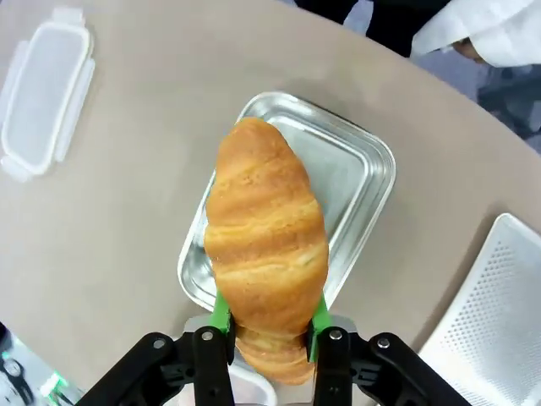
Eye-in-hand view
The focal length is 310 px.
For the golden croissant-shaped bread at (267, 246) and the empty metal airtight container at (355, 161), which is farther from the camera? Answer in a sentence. Out of the golden croissant-shaped bread at (267, 246) and the empty metal airtight container at (355, 161), the one further from the camera is the empty metal airtight container.
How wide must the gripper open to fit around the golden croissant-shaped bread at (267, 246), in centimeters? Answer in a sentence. In reality, the golden croissant-shaped bread at (267, 246) is 4.9 cm wide.
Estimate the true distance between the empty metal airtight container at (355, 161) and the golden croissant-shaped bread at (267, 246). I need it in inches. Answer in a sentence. The estimated distance from the golden croissant-shaped bread at (267, 246) to the empty metal airtight container at (355, 161) is 7.2 in.
